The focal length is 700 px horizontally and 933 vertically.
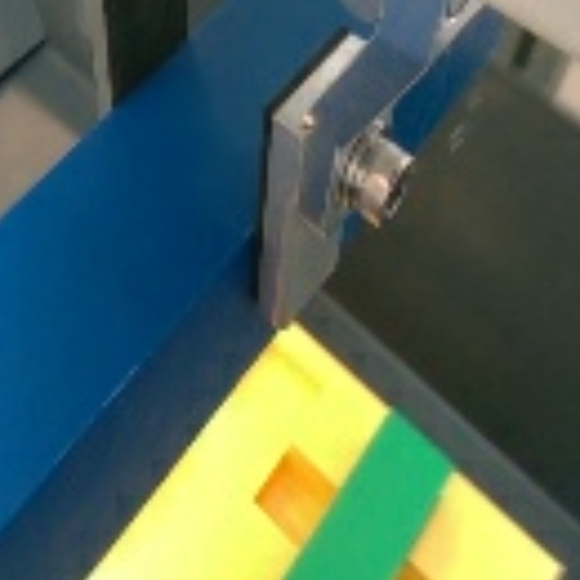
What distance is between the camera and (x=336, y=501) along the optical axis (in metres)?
0.32

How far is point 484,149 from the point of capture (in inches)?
13.86

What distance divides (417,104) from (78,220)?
0.09 m

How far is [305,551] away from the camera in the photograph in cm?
31.0

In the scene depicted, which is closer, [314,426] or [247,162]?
[247,162]

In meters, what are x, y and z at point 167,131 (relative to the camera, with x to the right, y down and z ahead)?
(-0.025, -0.025, 0.144)

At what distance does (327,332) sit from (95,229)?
341mm

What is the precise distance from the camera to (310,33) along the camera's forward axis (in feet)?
0.53

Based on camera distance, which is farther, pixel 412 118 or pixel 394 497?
pixel 394 497

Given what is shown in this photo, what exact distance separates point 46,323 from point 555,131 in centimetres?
26.8

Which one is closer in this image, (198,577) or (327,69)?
(327,69)

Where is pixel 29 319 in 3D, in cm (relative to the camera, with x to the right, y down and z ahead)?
(-4.6, 0.4, 11.8)

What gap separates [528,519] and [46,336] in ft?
1.20

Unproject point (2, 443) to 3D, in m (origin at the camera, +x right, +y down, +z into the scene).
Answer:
(-0.046, 0.019, 0.106)

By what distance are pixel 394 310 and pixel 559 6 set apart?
1.229 ft

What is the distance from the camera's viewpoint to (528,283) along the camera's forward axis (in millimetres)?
373

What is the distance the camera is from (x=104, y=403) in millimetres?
111

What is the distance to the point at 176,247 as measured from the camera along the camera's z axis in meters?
0.13

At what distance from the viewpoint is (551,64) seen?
0.39 m

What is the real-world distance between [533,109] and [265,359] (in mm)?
163

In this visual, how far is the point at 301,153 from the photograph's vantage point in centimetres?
11.6

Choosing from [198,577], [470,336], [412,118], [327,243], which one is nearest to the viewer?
[327,243]

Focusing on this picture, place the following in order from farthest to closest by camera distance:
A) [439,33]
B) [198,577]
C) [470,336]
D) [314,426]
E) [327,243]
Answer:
1. [470,336]
2. [314,426]
3. [198,577]
4. [327,243]
5. [439,33]
